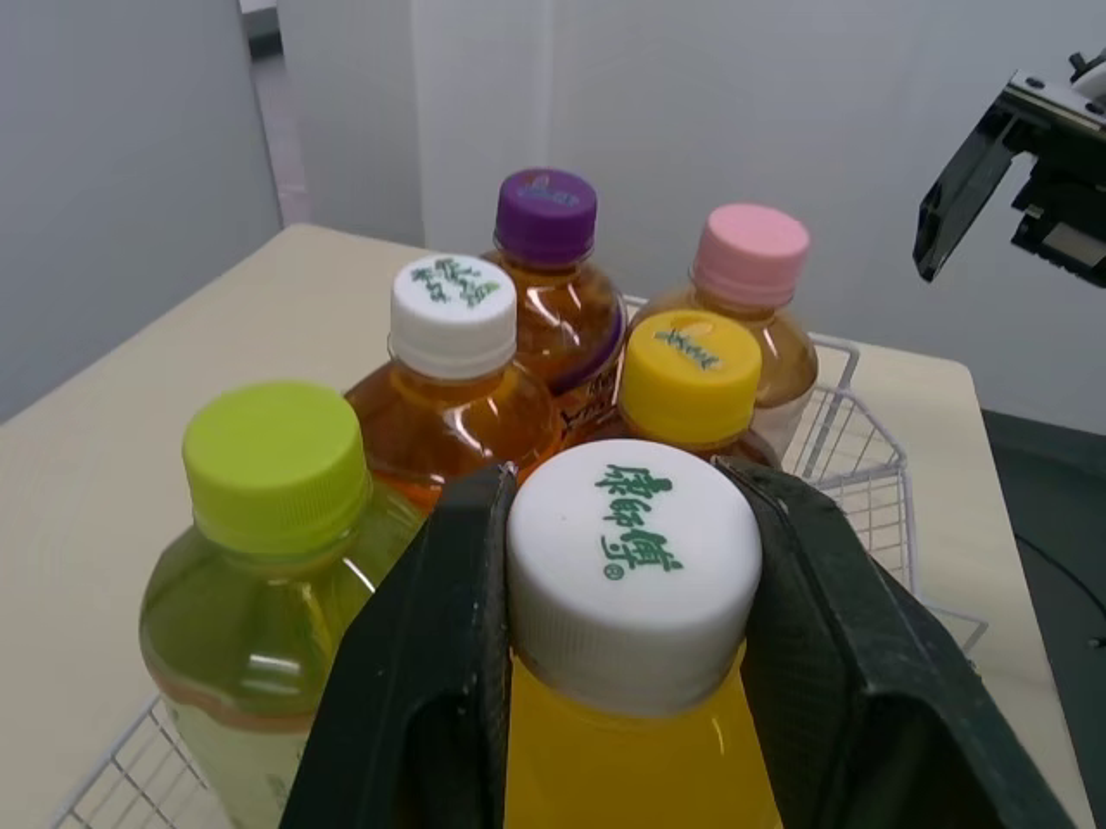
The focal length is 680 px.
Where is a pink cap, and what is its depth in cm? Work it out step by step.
Location: (750, 258)
Opposite edges: (736, 303), (765, 207)
Size in the image = sqrt((765 - 736)^2 + (303 - 207)^2) = 100 px
Real size: about 3.0 cm
Distance = focal length * real size / size in the image = 680 * 3.0 / 100 = 20.4 cm
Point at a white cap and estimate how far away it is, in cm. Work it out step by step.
Location: (631, 539)
Opposite edges: (633, 441), (633, 715)
Size in the image = 715 - 441 = 274 px
Real size: about 3.5 cm
Distance = focal length * real size / size in the image = 680 * 3.5 / 274 = 8.7 cm
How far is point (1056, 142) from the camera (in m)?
0.189
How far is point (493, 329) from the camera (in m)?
0.156
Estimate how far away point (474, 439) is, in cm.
17.0
